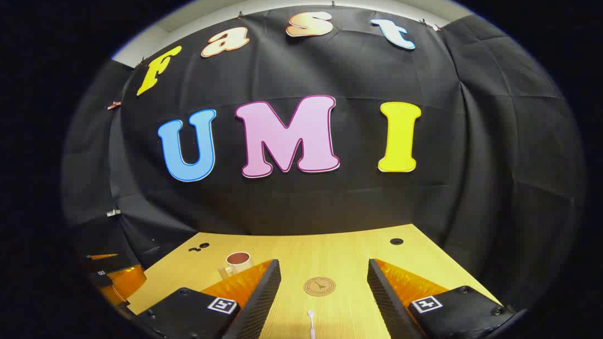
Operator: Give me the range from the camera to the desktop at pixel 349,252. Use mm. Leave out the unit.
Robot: 538
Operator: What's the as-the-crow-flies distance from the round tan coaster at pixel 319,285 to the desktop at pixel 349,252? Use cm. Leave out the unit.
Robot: 19.8
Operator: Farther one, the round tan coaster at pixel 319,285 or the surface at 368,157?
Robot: surface at 368,157
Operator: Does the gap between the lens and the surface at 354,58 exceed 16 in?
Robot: yes
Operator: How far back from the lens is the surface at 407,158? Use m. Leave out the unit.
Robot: 0.599
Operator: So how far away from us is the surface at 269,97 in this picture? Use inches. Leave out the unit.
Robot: 22.7
